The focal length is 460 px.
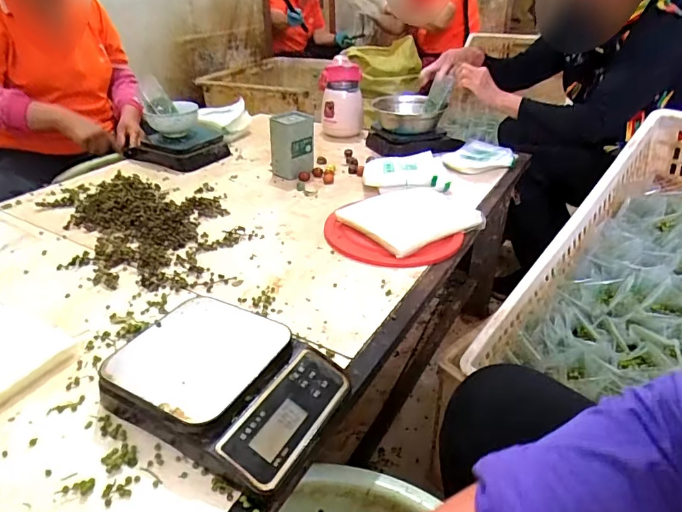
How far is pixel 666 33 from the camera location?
36.27 inches

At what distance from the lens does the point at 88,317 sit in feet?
1.96

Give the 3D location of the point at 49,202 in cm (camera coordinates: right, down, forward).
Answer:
(-56.6, -10.5, 89.6)

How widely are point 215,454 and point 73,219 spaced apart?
628 mm

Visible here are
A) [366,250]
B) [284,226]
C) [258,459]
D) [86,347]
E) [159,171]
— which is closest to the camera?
[258,459]

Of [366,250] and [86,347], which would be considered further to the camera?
[366,250]

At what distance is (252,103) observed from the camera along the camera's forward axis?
7.013 ft

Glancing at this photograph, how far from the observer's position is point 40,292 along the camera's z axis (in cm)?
64.4

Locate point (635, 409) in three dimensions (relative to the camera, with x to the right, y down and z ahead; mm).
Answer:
(193, 101, 302)

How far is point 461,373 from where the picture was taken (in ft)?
2.33

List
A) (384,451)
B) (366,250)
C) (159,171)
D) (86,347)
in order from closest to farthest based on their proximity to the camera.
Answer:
(86,347) → (366,250) → (384,451) → (159,171)

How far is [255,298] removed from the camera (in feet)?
2.06

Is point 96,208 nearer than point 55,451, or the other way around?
point 55,451

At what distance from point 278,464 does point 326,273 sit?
12.44 inches

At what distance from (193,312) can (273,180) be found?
53.0 centimetres

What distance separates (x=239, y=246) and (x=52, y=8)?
3.197ft

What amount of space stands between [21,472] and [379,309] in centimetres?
40.8

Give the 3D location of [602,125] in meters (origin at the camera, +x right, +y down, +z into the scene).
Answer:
(0.600, -0.298, 1.056)

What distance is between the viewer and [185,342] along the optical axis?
1.582 ft

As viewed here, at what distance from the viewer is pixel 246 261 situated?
711 millimetres

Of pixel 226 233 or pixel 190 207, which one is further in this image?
pixel 190 207

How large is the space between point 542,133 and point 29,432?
1.12m

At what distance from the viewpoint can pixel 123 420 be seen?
0.45m
